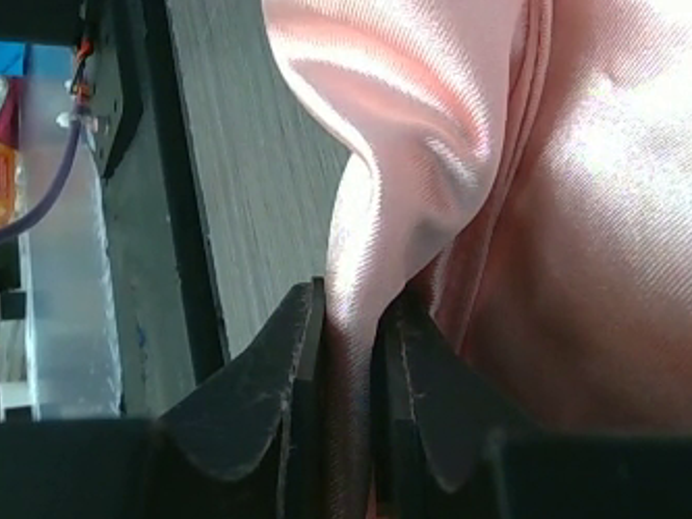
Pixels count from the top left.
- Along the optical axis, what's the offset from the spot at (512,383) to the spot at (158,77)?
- around 22.6 centimetres
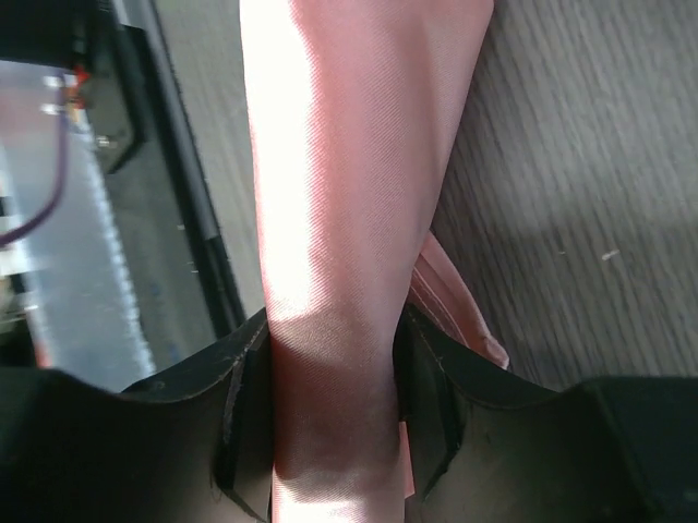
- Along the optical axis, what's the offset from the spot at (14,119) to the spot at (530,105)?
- around -38.3 centimetres
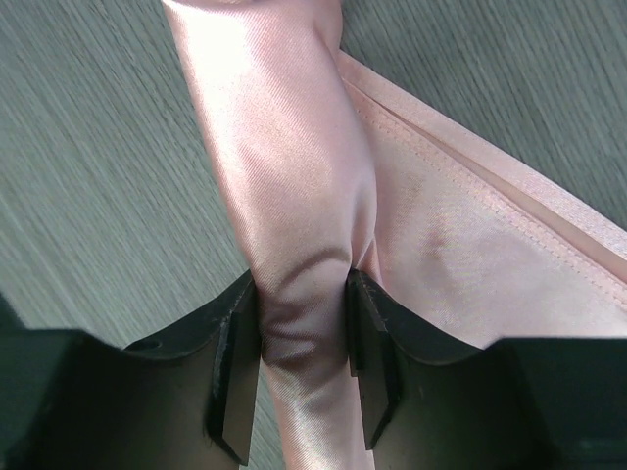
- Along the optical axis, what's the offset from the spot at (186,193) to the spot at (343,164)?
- around -3.9 centimetres
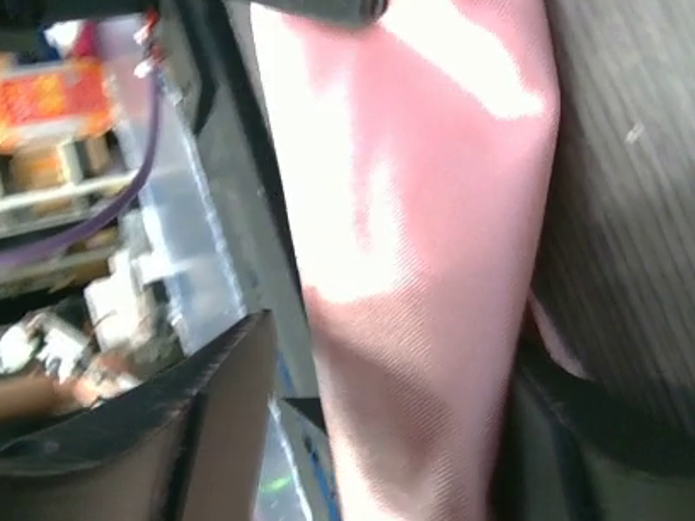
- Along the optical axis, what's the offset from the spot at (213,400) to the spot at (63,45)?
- around 66.5 centimetres
